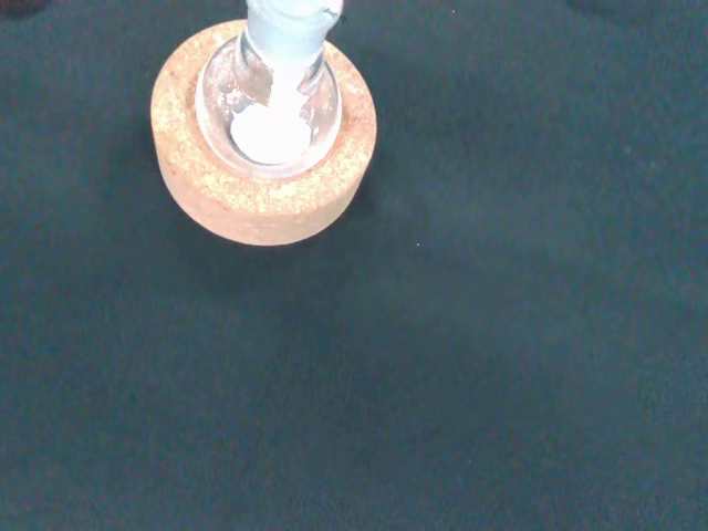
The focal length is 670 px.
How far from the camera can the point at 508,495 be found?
241 mm

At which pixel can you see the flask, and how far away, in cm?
[268,105], 22.0 cm

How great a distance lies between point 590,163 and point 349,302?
126 millimetres

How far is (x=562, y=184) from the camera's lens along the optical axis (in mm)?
288

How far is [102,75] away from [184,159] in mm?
65

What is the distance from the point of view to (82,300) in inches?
9.18

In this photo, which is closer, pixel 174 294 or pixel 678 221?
pixel 174 294

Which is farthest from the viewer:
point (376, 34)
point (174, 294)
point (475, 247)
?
point (376, 34)

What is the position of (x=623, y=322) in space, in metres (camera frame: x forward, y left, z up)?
(0.273, -0.107, -0.022)

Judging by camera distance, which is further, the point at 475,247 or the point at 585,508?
the point at 475,247

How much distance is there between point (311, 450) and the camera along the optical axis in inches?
9.15

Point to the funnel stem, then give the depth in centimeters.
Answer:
(290, 22), 18.4 centimeters

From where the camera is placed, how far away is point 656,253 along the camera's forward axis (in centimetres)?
28.6

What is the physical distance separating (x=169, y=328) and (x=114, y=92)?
9.5cm

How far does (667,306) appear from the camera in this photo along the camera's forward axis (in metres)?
0.279

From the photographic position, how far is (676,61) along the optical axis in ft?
1.061

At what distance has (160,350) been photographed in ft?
0.765

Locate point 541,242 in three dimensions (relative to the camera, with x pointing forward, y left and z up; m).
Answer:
(0.277, -0.075, 0.010)

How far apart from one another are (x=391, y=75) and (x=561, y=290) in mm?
114
